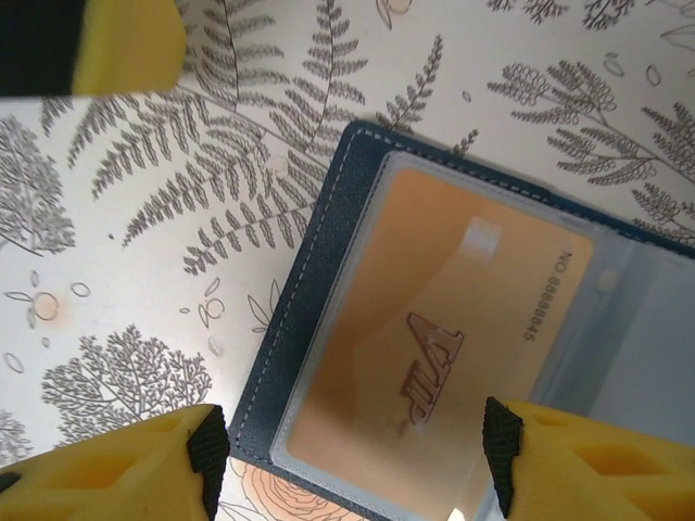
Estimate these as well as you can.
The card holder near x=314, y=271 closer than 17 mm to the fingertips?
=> no
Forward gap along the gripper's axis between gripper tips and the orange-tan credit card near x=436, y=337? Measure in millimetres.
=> 24
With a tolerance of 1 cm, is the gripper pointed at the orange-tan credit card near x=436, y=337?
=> no
